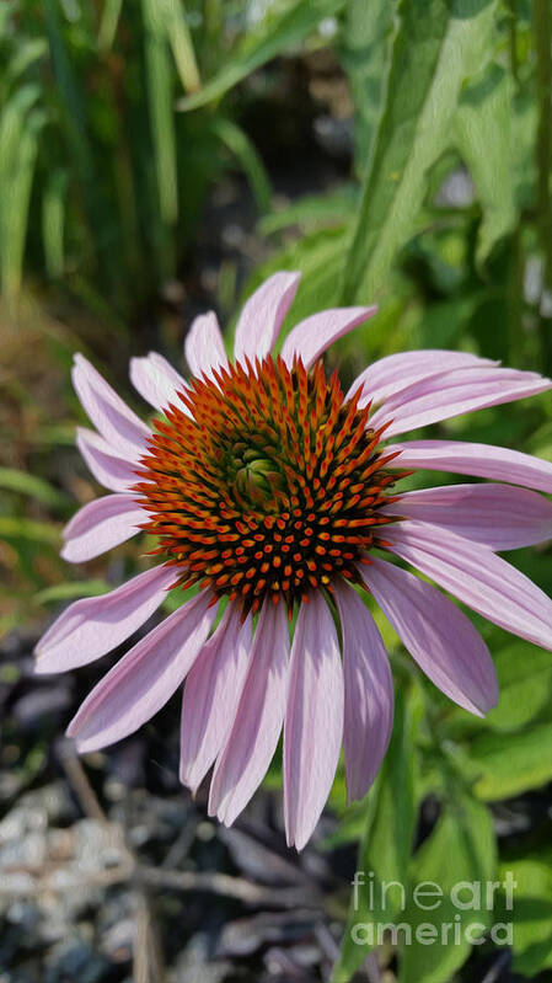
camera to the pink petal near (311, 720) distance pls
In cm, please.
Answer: about 17.1 cm
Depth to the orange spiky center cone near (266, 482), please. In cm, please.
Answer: about 18.4 cm
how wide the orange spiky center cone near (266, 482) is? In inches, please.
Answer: about 1.3 in
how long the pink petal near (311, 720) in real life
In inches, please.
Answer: about 1.3 in
